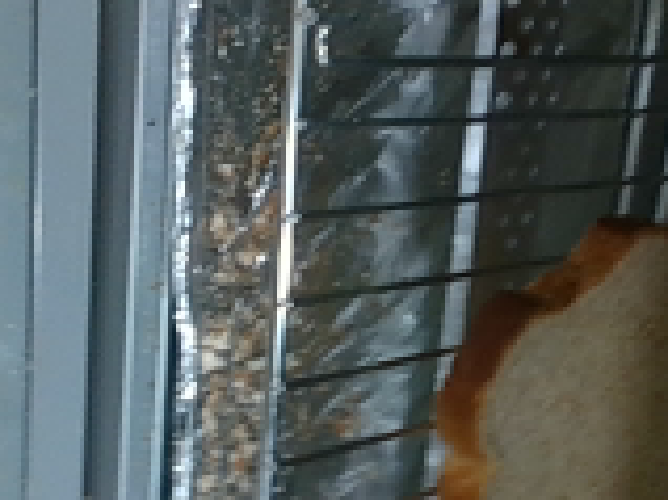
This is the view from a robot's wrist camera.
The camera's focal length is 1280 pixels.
1. which one closer to camera, point (598, 136) or point (262, 115)?
point (262, 115)
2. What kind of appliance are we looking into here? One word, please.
Oven
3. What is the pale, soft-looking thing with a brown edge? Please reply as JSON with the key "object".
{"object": "slice of bread"}
4. Work out how far the spot at (60, 338) is from the camera's viewpoint. (in mm) No need to be exact. Just the number.
301
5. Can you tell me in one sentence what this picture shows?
A slice of bread sits on a wire rack inside an oven, with lots of crumbs scattered on the shiny metal below.
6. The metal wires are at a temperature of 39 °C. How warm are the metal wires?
39 °C
